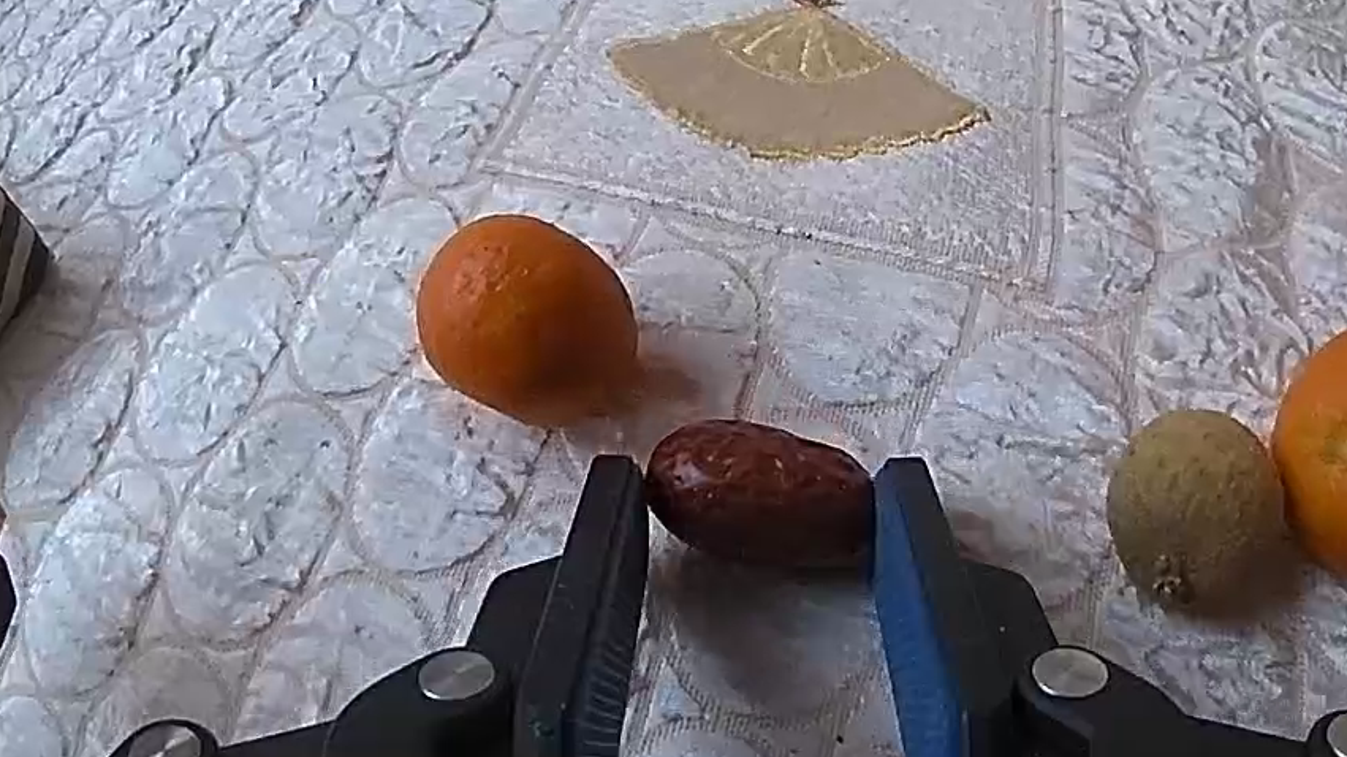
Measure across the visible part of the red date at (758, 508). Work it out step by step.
Physical span ≈ 1.8 cm
Opposite edges: (748, 567), (773, 427)
Span in pixels = √((773 - 748)² + (567 - 427)²) = 142 px
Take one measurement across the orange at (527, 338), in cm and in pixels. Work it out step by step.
Physical span ≈ 2.6 cm
Opposite edges: (488, 407), (583, 241)
Span in pixels = √((583 - 488)² + (407 - 241)²) = 191 px
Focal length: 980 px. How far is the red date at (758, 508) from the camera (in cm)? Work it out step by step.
Distance from the camera = focal length · physical span / span in pixels = 980 · 1.8 / 142 = 12.4 cm
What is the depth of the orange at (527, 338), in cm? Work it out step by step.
Distance from the camera = focal length · physical span / span in pixels = 980 · 2.6 / 191 = 13.3 cm
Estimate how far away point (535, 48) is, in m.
0.205
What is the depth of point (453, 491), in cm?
14.0
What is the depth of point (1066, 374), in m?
0.139
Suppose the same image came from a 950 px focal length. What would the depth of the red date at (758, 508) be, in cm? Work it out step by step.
Distance from the camera = focal length · physical span / span in pixels = 950 · 1.8 / 142 = 12.0 cm
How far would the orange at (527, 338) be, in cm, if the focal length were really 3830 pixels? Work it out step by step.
Distance from the camera = focal length · physical span / span in pixels = 3830 · 2.6 / 191 = 52.1 cm
